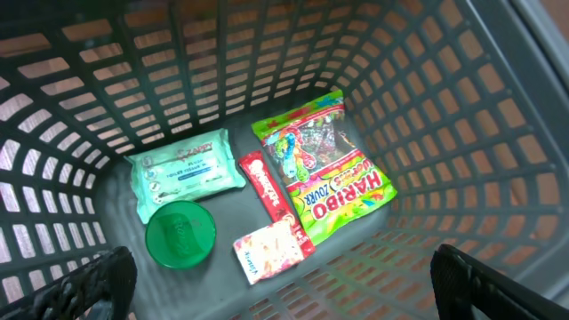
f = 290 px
**Is the colourful snack bag at (339,187) rightward of where the gripper currently is? Answer yes or no.**
Yes.

**If I wanted my jaws lined up with the basket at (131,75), how far would I slide sideways? Use a full sentence.**
The side-to-side move that centers the gripper on the basket is 126 mm left.

**Is the gripper going to be short of the basket even after moving 80 mm in the direction it points? Answer yes or no.**
Yes.

**What vertical jog, in the tool frame, puts the fingertips in line with the basket? Use a full sentence.**
Relative to where the jaws point in the wrist view, the basket is 32 mm up.

**How far forward, along the gripper's axis, is the colourful snack bag at (339,187) from the tips of the jaws? Use a full sentence.**
To be level with the colourful snack bag at (339,187), the gripper must still advance 261 mm.

